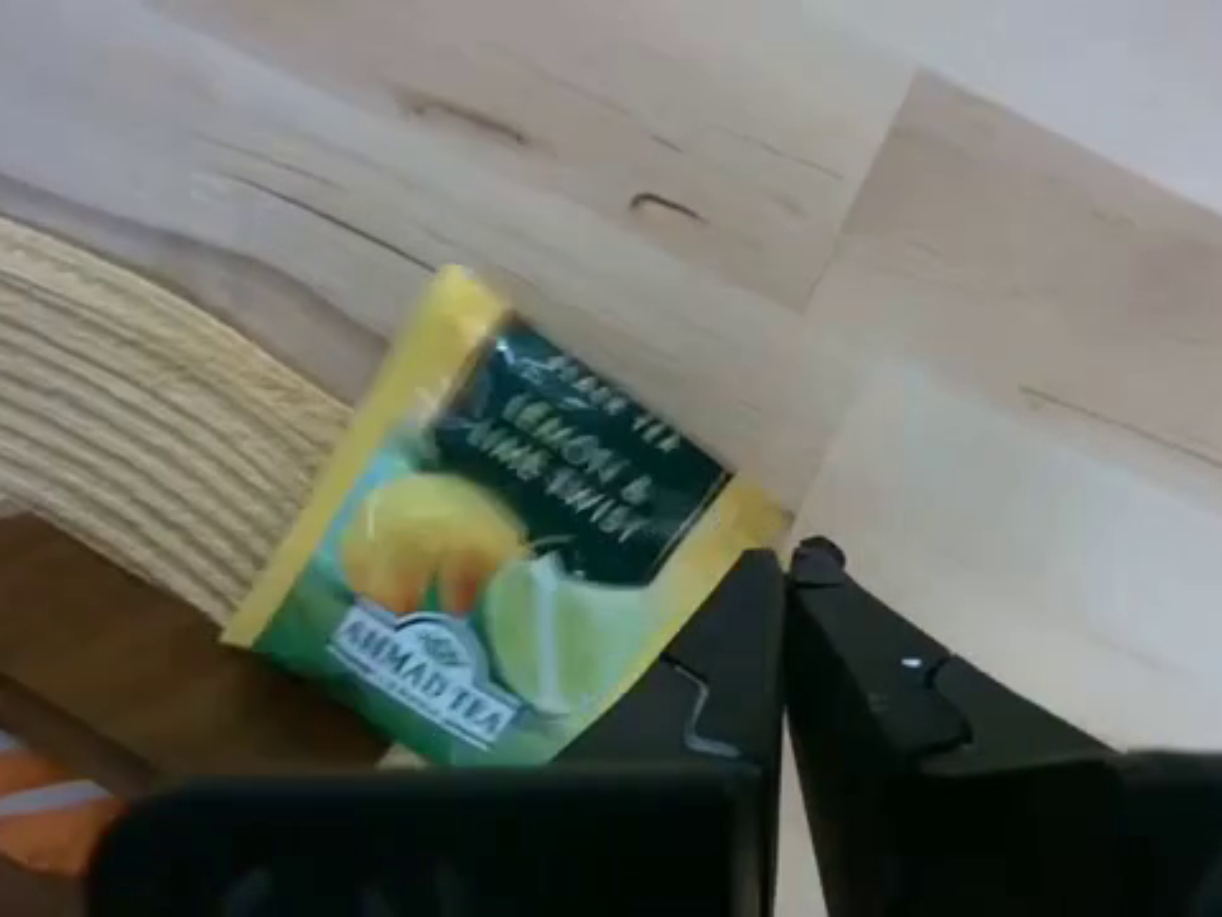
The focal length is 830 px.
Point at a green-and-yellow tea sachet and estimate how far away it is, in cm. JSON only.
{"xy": [525, 526], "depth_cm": 14.0}
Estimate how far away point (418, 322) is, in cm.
13.9
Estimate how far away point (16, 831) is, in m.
0.118
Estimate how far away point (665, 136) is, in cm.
13.7
